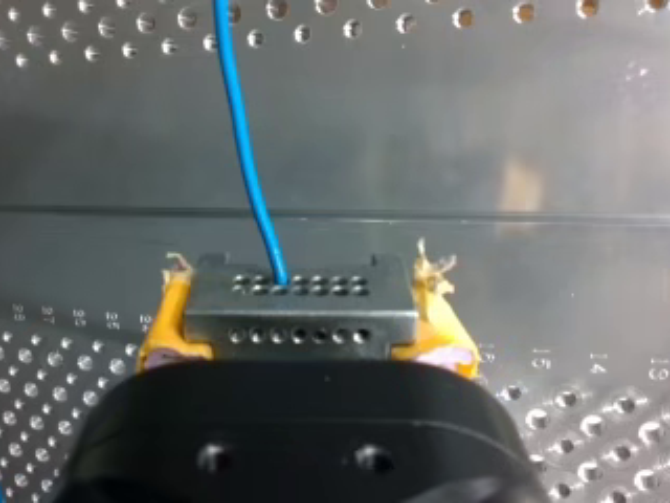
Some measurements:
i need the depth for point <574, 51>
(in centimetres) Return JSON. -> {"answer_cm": 21.7}
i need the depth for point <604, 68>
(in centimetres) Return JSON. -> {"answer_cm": 21.6}
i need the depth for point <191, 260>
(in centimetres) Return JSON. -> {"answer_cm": 28.4}
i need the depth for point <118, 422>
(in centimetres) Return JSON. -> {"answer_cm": 7.6}
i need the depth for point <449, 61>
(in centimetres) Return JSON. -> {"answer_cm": 23.0}
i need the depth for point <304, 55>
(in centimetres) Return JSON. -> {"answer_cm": 24.5}
